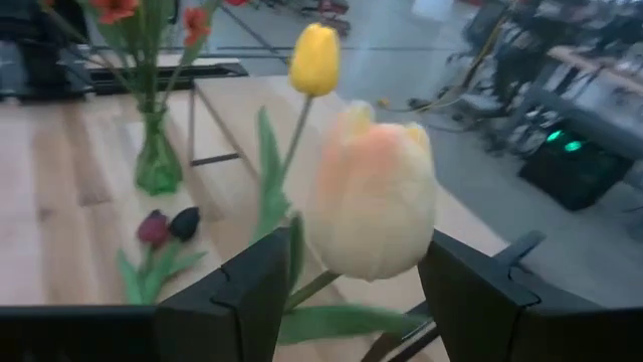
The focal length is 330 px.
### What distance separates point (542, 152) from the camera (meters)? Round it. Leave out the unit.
2.32

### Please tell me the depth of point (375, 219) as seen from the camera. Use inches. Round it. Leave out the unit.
3

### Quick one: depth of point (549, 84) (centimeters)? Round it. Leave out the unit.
249

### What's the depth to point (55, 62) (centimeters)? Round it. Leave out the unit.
55

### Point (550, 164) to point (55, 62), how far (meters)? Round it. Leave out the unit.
2.71

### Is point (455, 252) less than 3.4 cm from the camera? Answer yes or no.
no

